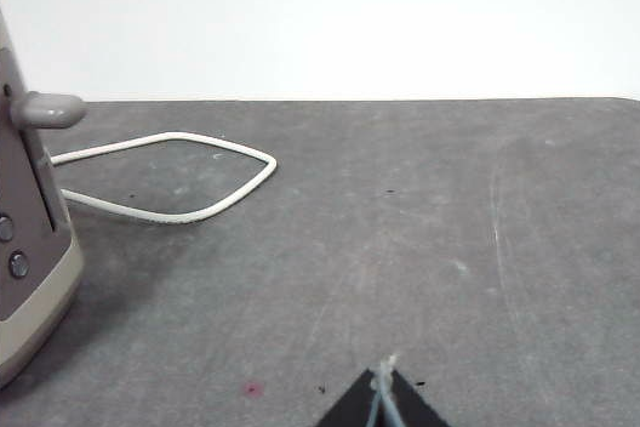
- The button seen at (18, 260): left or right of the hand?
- Going by the photo, left.
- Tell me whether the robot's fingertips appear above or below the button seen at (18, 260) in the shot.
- The robot's fingertips appear below the button seen at (18, 260) in the shot.
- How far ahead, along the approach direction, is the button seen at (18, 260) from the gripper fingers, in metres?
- Roughly 0.138 m.
